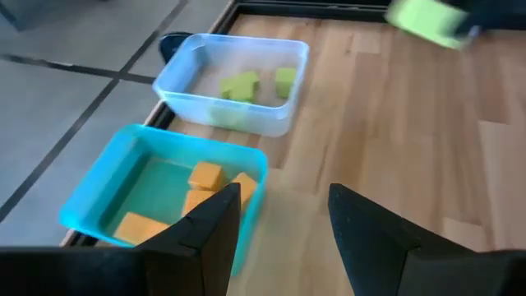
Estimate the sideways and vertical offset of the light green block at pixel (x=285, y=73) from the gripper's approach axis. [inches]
Move 0.8 in right and 1.1 in up.
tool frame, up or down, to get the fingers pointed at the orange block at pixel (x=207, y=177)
Shift down.
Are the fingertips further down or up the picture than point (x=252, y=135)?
The fingertips are further down in the picture.
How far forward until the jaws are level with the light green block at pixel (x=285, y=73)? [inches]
12.2 in along the approach axis.
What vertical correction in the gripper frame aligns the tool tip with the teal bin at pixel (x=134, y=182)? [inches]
It's 4.0 in down in the gripper's frame.
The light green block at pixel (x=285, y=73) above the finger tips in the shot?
Yes.
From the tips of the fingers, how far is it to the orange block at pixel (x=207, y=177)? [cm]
I estimate 20.7 cm.
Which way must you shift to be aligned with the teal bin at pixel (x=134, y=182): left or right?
Left!
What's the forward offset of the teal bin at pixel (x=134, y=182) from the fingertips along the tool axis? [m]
Roughly 0.212 m ahead of the tips.
